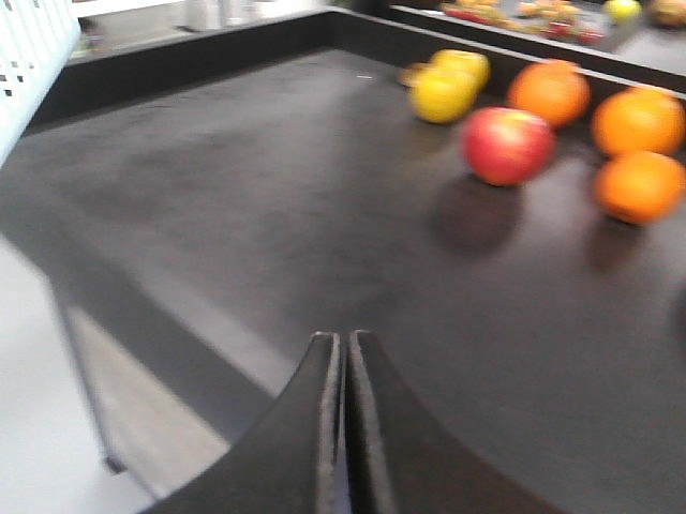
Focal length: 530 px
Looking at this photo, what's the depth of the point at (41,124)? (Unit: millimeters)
697 millimeters
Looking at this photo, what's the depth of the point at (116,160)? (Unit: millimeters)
643 millimeters
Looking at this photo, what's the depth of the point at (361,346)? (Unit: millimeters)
109 millimeters
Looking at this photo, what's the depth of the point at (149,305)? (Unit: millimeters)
363 millimeters
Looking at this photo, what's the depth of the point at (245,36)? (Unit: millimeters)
913 millimeters
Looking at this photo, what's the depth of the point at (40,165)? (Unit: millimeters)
624 millimeters
